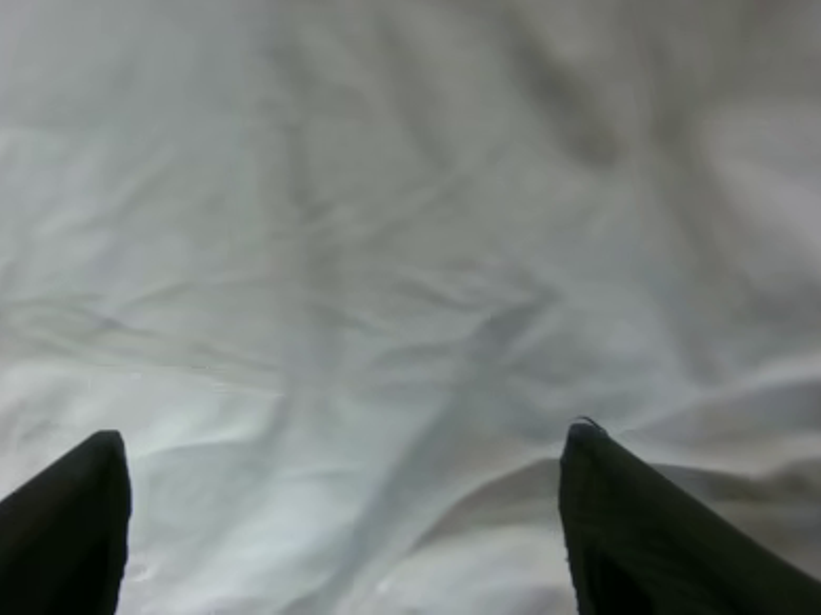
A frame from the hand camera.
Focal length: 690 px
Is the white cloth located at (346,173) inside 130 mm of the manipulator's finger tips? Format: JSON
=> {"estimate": true}
